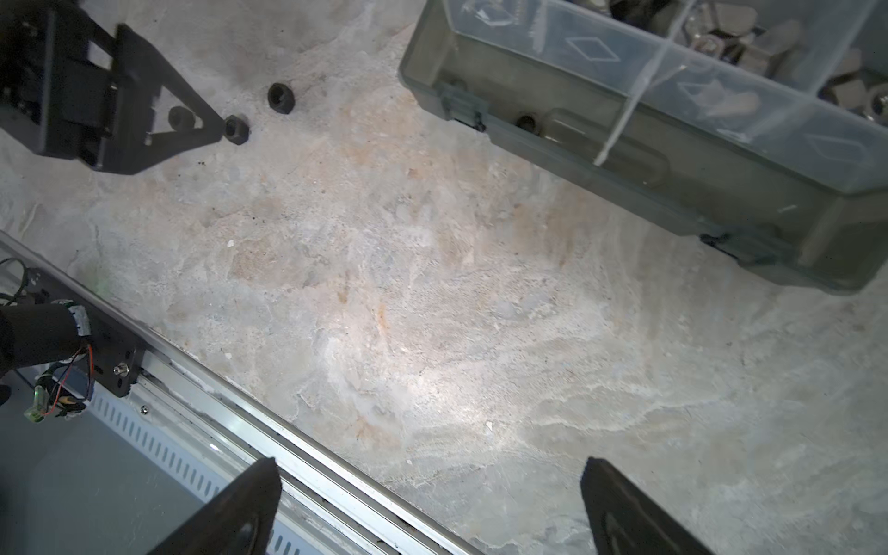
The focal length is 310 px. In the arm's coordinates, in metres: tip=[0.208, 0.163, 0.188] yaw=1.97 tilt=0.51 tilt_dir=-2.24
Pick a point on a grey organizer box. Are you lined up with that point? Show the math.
Grey organizer box: pixel (769, 181)
Where the gripper would land: (479, 356)
Error right in the picture ~ 0.191 m
Error up in the picture ~ 0.121 m
Picture right, in the arm's axes = (cos(yaw), sin(yaw)) = (cos(1.97), sin(1.97)) = (-0.389, 0.921)
Picture up, in the arm's axes = (-sin(yaw), cos(yaw)) = (-0.921, -0.389)
Move = error right * picture right + error up * picture up = 0.191 * (-0.389, 0.921) + 0.121 * (-0.921, -0.389) = (-0.186, 0.129) m
Target = tip + move = (0.208, 0.163) + (-0.186, 0.129) = (0.022, 0.292) m
Length of the move = sqrt((-0.186)**2 + 0.129**2) = 0.226 m
Lined up (within 0.02 m)? 0.226 >= 0.02, so no
